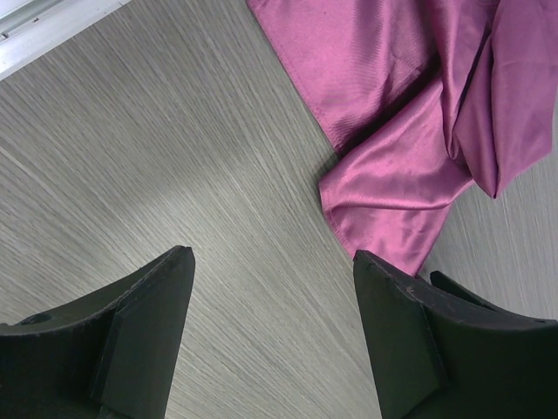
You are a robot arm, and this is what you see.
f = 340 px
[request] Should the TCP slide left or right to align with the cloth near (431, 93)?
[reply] right
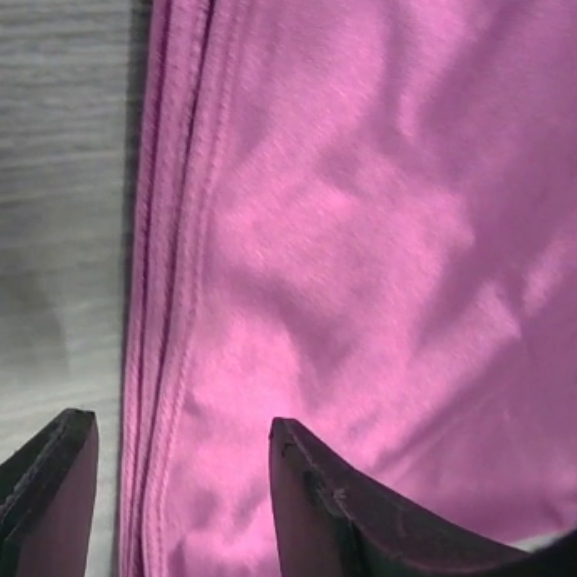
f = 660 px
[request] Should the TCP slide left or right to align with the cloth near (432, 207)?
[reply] right
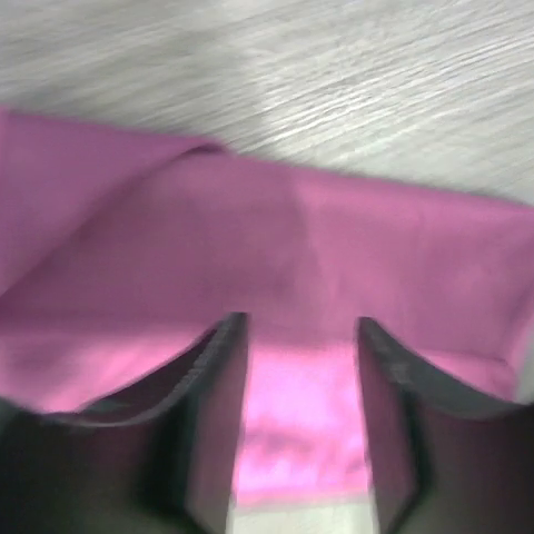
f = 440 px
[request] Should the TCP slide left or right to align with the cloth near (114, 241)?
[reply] left
